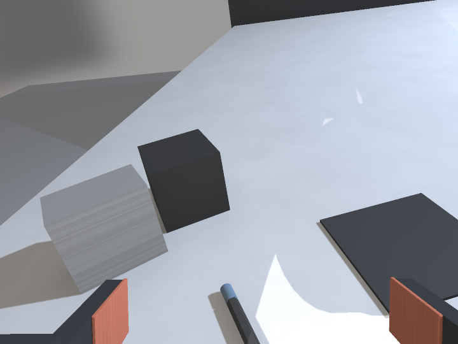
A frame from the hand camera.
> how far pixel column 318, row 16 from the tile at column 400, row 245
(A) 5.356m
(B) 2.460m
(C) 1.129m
C
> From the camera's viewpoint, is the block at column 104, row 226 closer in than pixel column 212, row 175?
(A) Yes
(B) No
A
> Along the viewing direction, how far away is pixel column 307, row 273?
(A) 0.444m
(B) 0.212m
B
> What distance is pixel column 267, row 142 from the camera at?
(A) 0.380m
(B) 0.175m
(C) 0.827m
A
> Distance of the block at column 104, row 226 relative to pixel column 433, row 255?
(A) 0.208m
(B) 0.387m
A
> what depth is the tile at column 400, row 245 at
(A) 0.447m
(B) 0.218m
B
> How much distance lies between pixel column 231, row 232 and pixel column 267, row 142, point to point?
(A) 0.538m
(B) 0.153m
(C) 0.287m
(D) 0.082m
B
